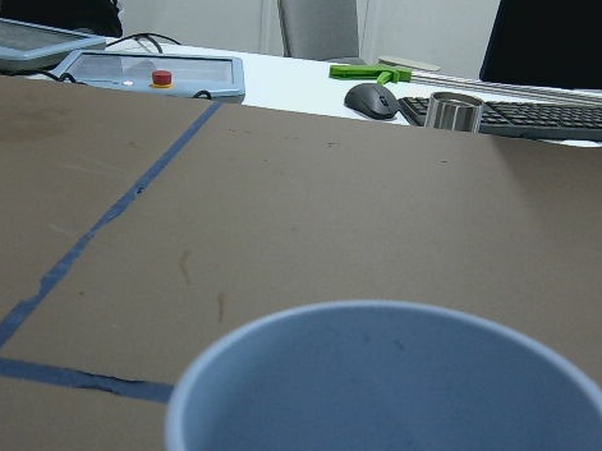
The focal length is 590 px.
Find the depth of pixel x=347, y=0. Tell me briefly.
About 70.7 in from the camera.
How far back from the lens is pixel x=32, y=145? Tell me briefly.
18.5 in from the camera.
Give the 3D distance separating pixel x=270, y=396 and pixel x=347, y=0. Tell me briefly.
Around 71.4 in.
